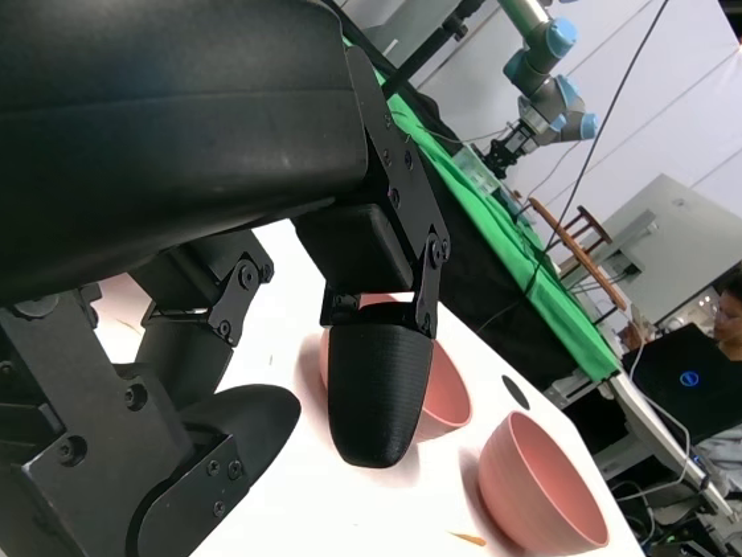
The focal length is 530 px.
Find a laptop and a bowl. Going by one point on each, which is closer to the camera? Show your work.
Laptop: at (683, 371), depth ≈ 163.1 cm
Bowl: at (538, 499), depth ≈ 36.6 cm
Depths: 36.6 < 163.1
Answer: bowl
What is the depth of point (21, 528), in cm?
7.7
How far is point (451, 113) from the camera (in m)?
2.002
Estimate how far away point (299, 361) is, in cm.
35.1
